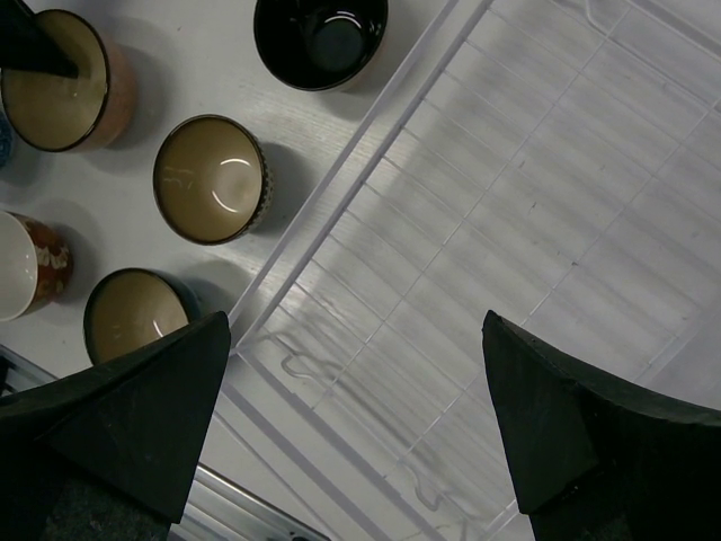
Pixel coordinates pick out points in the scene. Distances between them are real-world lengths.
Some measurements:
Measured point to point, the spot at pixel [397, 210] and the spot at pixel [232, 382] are 24.5 cm apart.
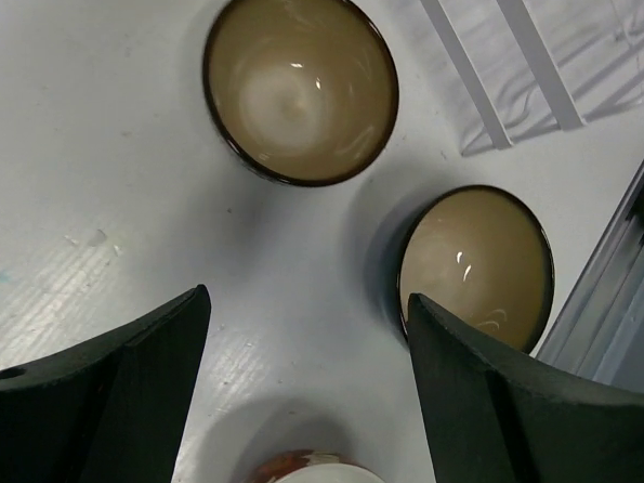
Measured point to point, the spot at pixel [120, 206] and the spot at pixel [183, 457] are 16.0 cm apart.
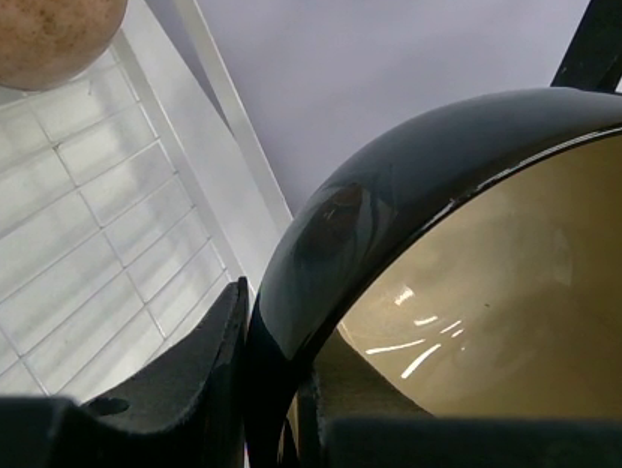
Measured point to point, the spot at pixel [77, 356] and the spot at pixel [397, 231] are 30.5 cm apart.
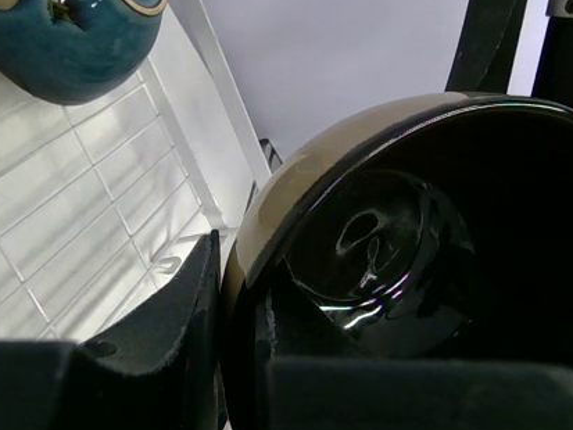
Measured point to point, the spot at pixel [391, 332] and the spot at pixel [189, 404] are 11.0 cm apart.
